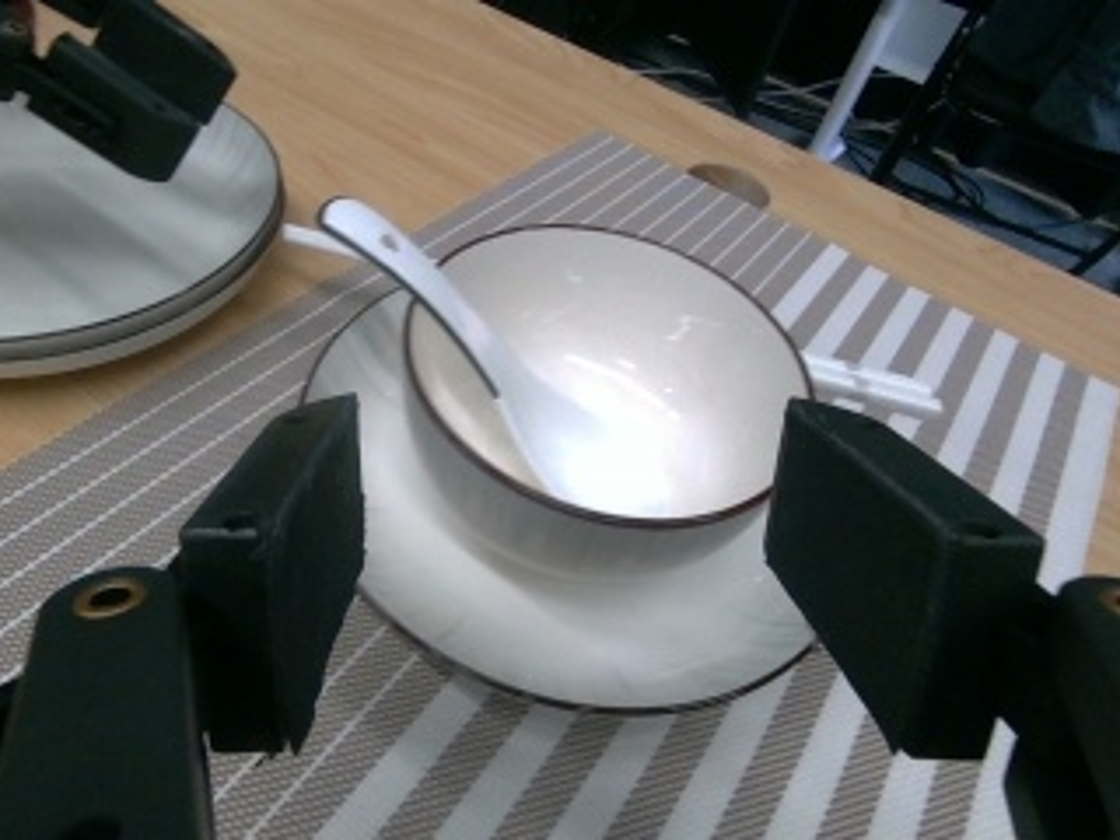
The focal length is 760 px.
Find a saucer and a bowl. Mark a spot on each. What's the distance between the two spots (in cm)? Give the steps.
Saucer: pixel (656, 638), depth ≈ 22.5 cm
Bowl: pixel (621, 316), depth ≈ 25.5 cm
Offset in the image plane ≈ 9.9 cm
Depth offset = 25.5 − 22.5 = 3.0 cm
Total distance = √(offset in the image plane² + depth offset²) = √(9.9² + 3.0²) = 10.3 cm
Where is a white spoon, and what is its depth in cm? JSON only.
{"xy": [593, 460], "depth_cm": 23.4}
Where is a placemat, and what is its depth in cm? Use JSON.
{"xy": [446, 761], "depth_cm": 20.1}
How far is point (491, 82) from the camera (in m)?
0.477
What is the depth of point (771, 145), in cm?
47.9
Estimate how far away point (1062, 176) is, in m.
1.780
